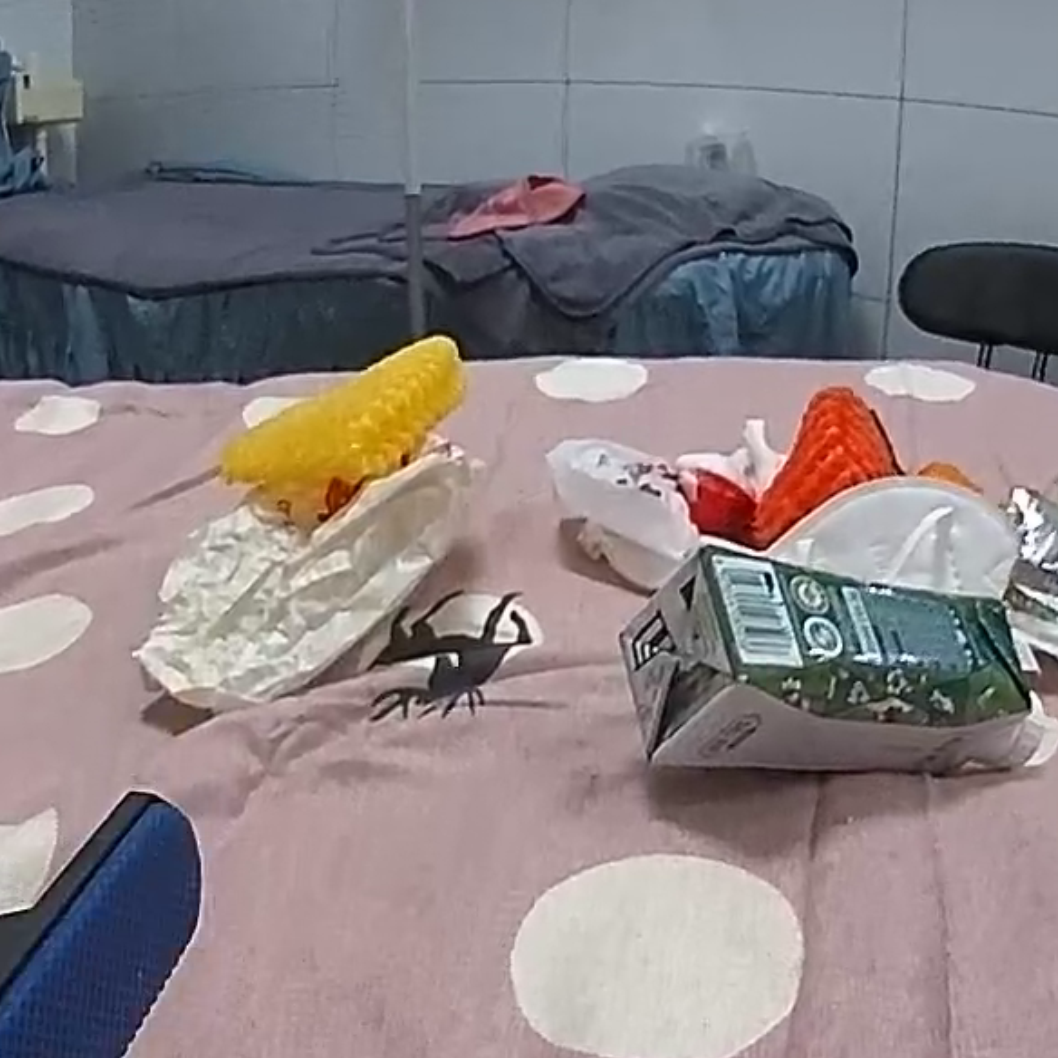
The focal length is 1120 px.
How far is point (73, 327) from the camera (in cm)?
151.0
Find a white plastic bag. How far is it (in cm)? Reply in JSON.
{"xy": [631, 499], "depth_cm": 43.8}
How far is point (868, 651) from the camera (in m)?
0.29
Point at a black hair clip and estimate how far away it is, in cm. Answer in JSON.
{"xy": [453, 654], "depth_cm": 36.7}
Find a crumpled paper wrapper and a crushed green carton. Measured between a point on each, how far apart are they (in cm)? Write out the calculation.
Crumpled paper wrapper: at (299, 582), depth: about 36.5 cm
Crushed green carton: at (821, 682), depth: about 28.1 cm
Gap across the image: about 16.5 cm
Depth gap = 36.5 - 28.1 = 8.4 cm
Total distance = sqrt(gap across the image^2 + depth gap^2) = sqrt(16.5^2 + 8.4^2) = 18.5 cm
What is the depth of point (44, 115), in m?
2.46
